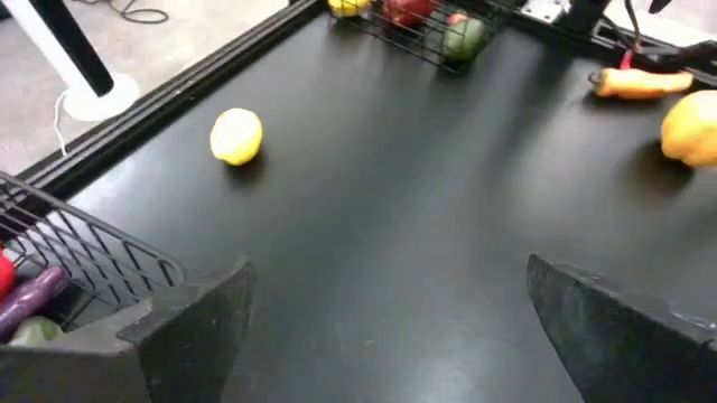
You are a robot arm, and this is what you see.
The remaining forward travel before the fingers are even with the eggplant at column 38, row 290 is 0.158 metres.
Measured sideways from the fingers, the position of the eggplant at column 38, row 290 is 0.278 metres to the left.
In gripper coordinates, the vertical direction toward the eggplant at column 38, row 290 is down.
